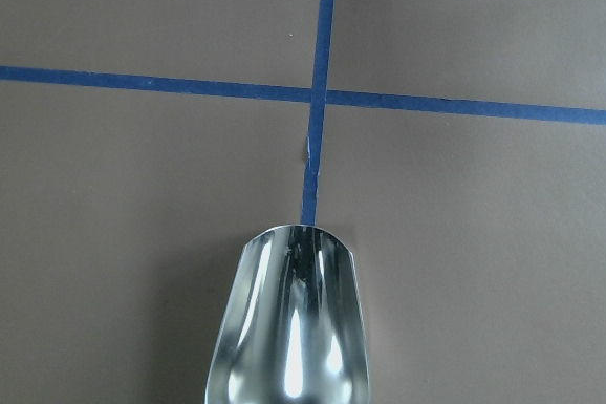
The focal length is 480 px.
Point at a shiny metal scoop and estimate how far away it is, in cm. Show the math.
Location: (291, 341)
Edge pixels: (224, 314), (360, 314)
Size in pixels = 360 - 224 = 136 px
Actual size ~ 8.7 cm
Depth = focal length * actual size / size in pixels = 480 * 8.7 / 136 = 30.7 cm
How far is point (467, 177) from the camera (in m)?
0.333
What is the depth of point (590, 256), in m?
0.328
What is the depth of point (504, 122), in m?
0.335
